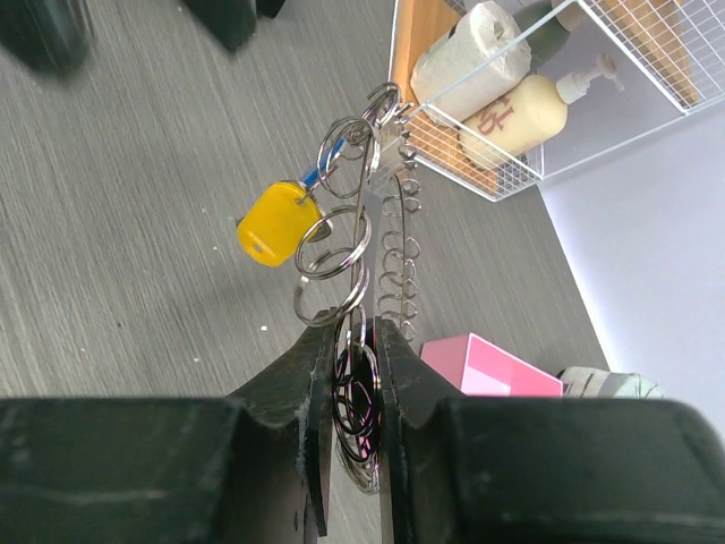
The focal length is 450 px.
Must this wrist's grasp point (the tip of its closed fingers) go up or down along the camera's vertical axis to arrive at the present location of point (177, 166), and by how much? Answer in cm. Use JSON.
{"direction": "up", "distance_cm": 10.8}

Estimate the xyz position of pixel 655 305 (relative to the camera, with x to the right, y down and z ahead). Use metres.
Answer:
(0.423, 0.049, 0.638)

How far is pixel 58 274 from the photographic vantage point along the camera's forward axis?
12.16 inches

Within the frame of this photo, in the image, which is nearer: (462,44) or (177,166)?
(177,166)

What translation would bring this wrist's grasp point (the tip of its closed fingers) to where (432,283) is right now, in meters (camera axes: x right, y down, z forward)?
(0.081, -0.004, 0.363)

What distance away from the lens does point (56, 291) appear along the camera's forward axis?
0.306 m

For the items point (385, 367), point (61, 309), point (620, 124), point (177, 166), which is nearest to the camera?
point (385, 367)

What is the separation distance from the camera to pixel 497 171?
61.6cm

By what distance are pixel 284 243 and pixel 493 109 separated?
460mm

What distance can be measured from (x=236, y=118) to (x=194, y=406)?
43.3 cm

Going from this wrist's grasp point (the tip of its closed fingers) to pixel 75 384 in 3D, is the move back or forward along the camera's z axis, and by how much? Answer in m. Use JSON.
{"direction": "forward", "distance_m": 0.149}

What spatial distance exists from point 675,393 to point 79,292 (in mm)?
760

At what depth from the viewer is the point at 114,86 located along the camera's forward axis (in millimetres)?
365

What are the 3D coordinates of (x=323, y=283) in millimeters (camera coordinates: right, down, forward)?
(-39, 12, 430)

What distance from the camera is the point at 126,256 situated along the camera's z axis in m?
0.337

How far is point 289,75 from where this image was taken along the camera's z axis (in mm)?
471

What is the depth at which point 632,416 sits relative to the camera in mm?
34

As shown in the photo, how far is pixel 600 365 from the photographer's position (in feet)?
2.196

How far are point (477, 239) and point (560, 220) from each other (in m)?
0.214

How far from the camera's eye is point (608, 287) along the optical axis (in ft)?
2.230

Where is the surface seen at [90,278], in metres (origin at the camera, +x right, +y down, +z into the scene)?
(-0.199, 0.005, 0.319)

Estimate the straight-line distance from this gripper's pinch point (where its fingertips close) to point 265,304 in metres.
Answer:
0.257

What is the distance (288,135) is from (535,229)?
1.316 ft

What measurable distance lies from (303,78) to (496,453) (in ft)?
1.665

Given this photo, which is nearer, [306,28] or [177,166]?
[177,166]

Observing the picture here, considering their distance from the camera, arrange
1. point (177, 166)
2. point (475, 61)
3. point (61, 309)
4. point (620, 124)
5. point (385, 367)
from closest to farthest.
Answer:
1. point (385, 367)
2. point (61, 309)
3. point (177, 166)
4. point (475, 61)
5. point (620, 124)

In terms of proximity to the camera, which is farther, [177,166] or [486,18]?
[486,18]
